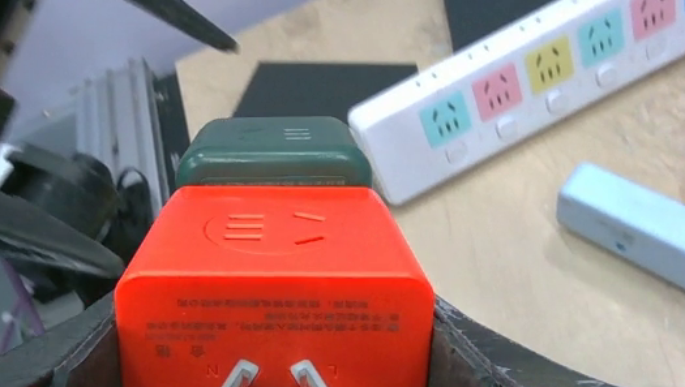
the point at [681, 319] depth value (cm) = 35.7
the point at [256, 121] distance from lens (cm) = 19.0
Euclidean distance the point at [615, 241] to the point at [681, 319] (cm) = 5.7
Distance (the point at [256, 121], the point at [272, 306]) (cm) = 10.0
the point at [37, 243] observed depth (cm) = 19.1
